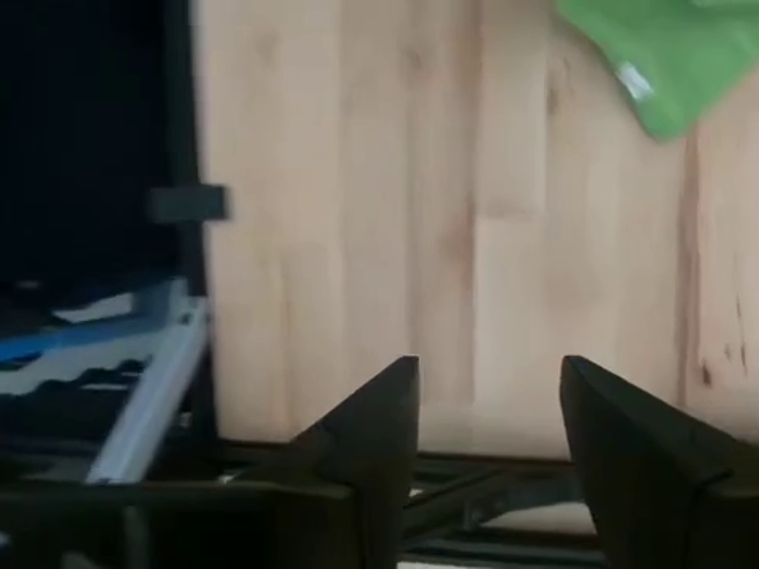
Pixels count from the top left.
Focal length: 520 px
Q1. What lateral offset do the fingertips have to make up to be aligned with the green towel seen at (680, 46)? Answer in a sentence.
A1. The arm's lateral step to align the jaws with the green towel seen at (680, 46) is 13.2 cm to the right.

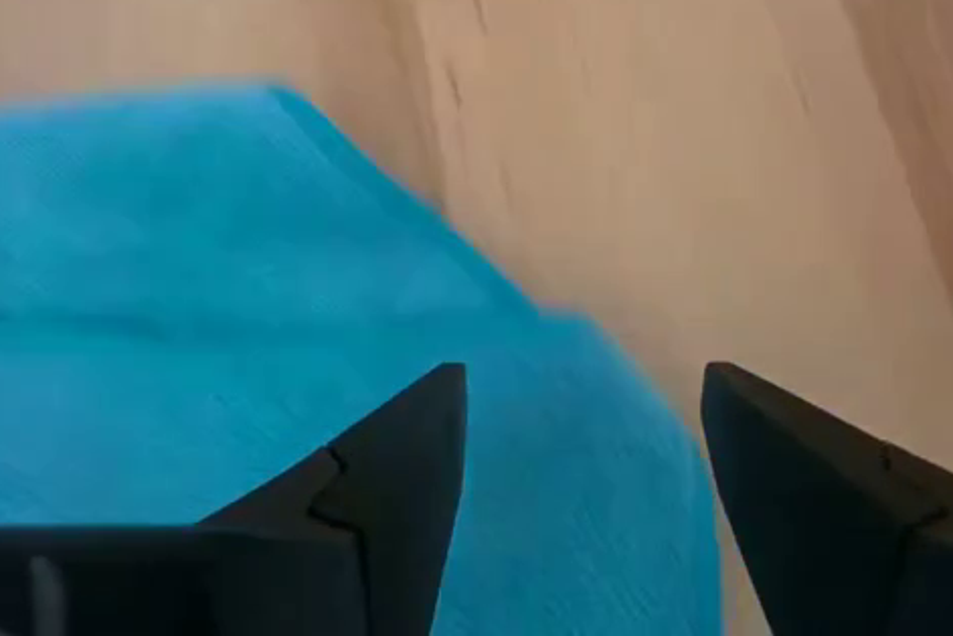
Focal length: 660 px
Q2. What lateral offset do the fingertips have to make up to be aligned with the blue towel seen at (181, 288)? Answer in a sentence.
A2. The arm's lateral step to align the jaws with the blue towel seen at (181, 288) is 9.6 cm to the left.

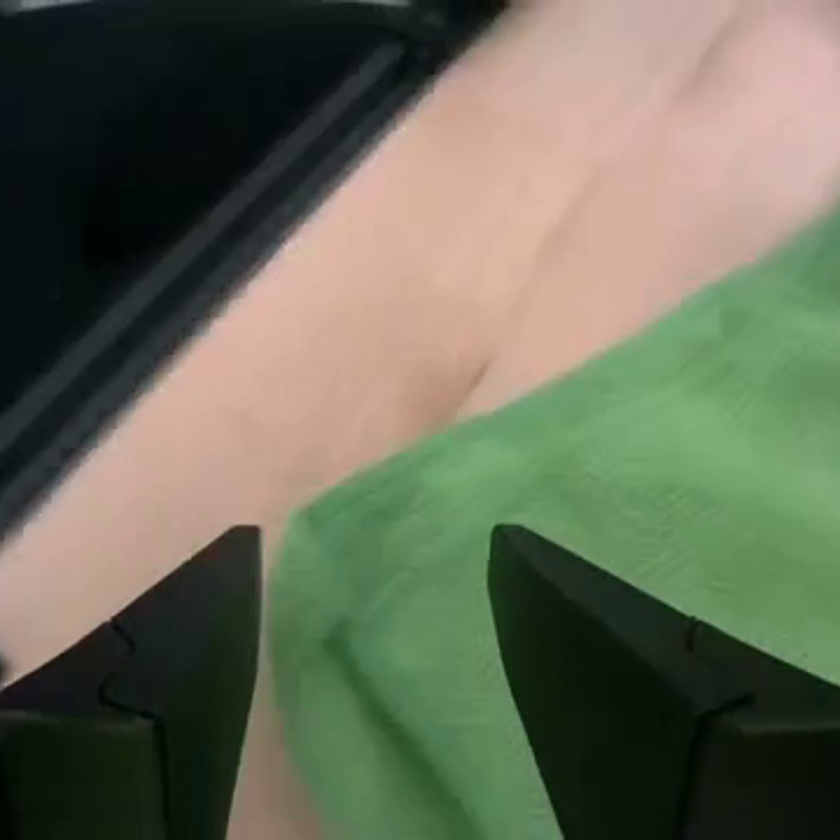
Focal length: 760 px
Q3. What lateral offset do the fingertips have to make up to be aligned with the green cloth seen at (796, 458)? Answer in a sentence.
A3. The arm's lateral step to align the jaws with the green cloth seen at (796, 458) is 8.7 cm to the right.

